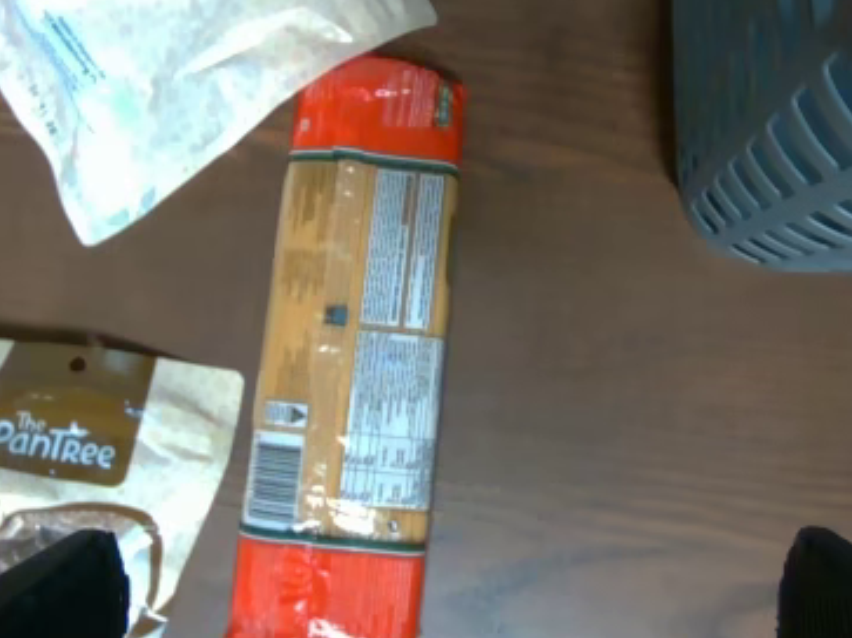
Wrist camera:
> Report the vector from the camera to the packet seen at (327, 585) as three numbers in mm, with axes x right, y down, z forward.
[-46, 126, 342]
